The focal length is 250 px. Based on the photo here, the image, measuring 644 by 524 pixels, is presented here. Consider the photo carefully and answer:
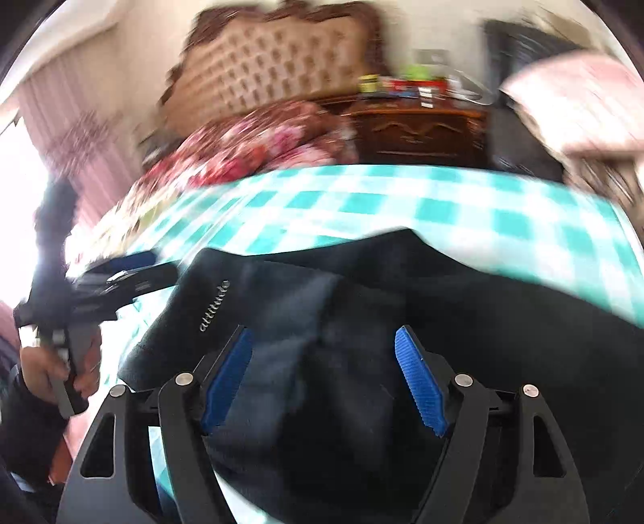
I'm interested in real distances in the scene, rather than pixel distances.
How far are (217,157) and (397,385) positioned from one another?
1097 mm

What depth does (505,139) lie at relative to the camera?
0.461 m

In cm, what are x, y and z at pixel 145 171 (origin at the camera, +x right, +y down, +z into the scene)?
(-194.1, -105.3, 203.6)

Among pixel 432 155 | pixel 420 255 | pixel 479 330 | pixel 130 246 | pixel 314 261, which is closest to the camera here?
pixel 479 330

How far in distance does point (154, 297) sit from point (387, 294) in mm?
411

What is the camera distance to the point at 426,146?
852 millimetres

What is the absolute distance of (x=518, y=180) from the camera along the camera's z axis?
0.313 meters

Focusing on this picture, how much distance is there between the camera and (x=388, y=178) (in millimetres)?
409

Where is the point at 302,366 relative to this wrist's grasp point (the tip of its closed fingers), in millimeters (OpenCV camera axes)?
(-17, 38, 48)

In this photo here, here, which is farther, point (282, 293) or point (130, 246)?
point (130, 246)

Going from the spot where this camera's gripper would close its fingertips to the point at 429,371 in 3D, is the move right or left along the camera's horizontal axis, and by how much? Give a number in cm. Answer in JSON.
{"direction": "right", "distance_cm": 3.6}

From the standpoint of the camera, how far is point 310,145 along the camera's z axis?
0.981 m

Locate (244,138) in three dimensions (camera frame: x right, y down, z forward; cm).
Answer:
(-37.7, -61.5, 102.1)

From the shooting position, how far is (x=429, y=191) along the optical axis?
1.155 feet

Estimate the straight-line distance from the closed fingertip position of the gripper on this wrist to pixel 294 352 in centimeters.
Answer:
7.0

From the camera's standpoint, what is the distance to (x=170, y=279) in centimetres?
16.6

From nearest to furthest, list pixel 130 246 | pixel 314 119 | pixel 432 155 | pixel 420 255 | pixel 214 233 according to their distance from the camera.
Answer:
pixel 420 255, pixel 214 233, pixel 130 246, pixel 432 155, pixel 314 119

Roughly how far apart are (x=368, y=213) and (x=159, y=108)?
8.601ft

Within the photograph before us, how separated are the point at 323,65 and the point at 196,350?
144.8 centimetres

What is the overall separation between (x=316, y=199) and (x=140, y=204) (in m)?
1.201

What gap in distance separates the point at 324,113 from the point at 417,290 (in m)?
1.132

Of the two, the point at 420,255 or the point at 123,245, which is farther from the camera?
the point at 123,245

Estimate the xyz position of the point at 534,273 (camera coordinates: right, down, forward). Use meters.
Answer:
(0.237, 0.006, 0.205)

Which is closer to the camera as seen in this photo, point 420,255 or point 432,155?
point 420,255

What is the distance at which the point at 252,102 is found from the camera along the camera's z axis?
1.404 meters

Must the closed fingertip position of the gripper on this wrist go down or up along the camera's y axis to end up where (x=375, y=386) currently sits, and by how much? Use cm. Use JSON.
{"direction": "down", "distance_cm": 4.6}

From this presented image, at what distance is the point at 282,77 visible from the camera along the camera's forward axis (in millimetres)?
1176
